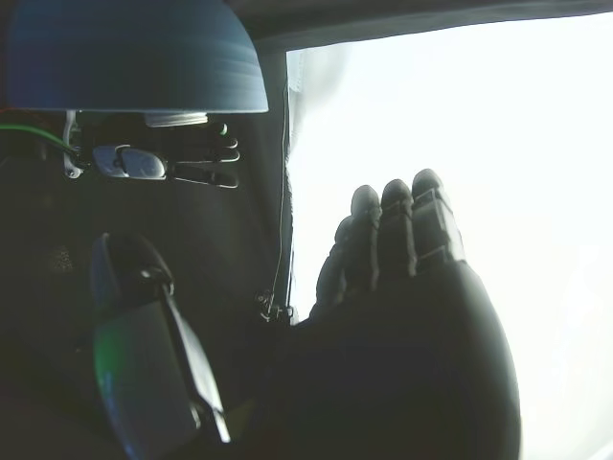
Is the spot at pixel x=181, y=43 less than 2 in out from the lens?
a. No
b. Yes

a

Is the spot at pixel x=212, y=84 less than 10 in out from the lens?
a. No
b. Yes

b

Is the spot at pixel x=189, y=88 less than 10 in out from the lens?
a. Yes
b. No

a

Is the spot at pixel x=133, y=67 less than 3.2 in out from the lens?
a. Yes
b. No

b

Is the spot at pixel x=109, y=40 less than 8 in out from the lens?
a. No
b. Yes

b

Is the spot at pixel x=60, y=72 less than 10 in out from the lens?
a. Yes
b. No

a

